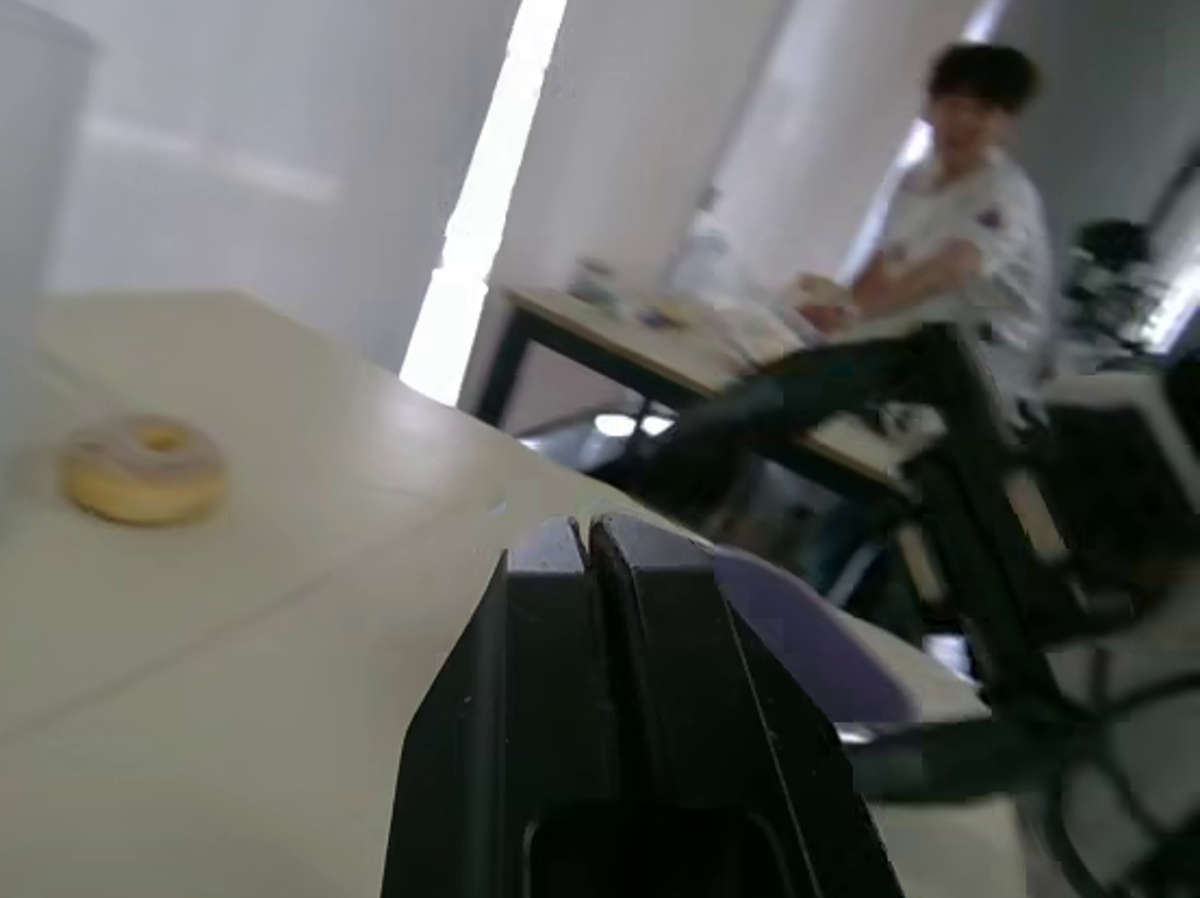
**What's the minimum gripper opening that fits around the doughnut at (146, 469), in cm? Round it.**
9cm.

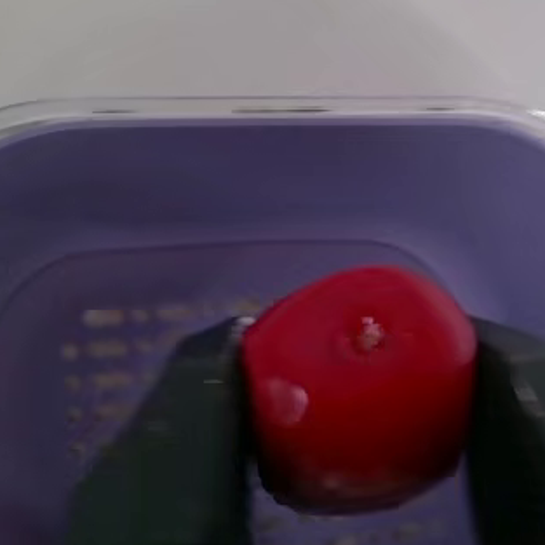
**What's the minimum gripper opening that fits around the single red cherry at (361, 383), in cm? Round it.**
3cm.

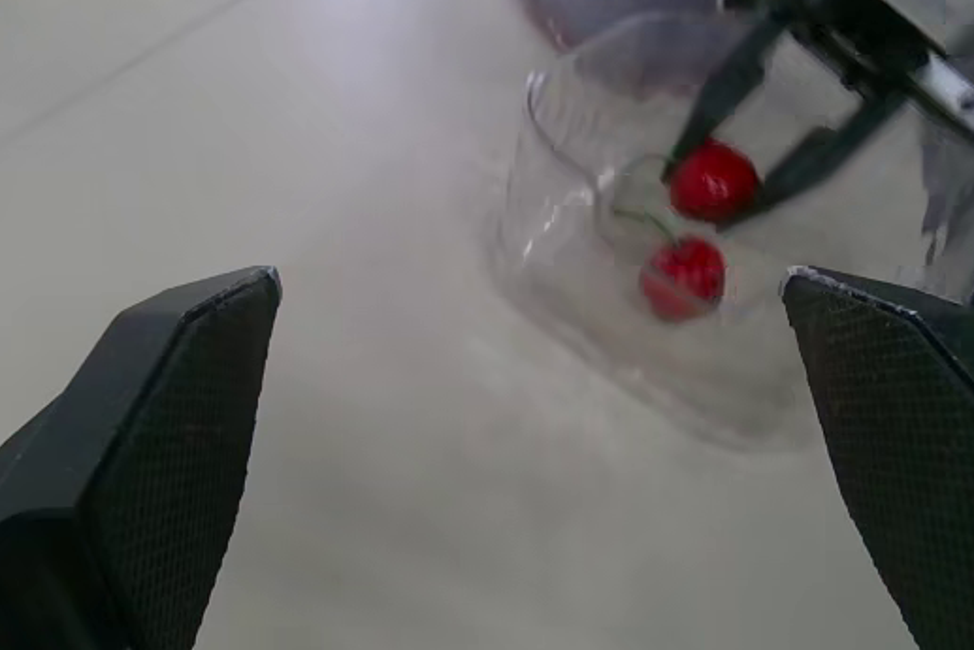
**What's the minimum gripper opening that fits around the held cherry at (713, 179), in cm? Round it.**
3cm.

